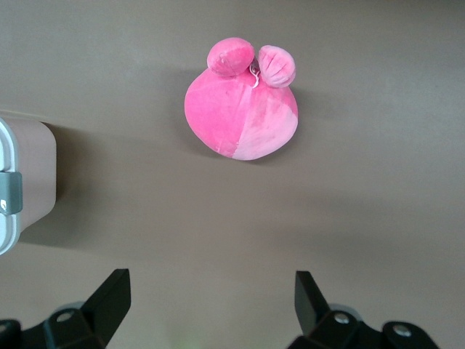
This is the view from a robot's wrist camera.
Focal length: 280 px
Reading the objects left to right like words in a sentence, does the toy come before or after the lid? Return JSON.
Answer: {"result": "after"}
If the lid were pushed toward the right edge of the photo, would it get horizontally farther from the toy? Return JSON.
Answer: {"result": "no"}
